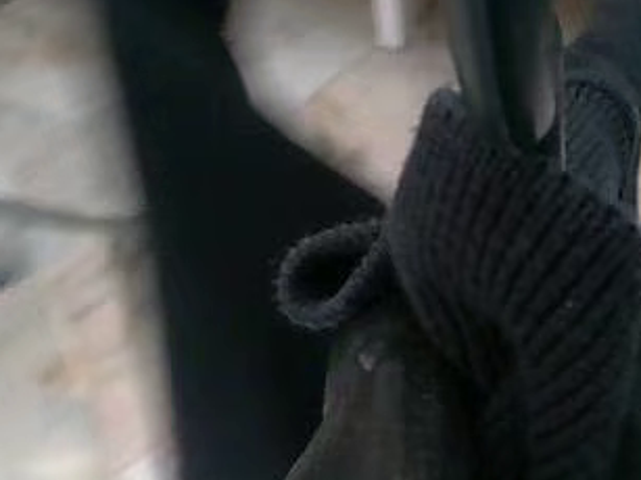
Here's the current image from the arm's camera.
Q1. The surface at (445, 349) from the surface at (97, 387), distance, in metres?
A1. 0.889 m

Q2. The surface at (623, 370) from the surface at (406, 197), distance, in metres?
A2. 0.021 m

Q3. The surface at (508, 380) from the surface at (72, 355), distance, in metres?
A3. 0.927 m

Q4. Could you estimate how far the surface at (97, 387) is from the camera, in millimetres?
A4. 909 mm

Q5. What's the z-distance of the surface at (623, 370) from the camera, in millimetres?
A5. 57 mm

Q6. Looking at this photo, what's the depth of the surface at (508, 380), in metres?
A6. 0.060 m

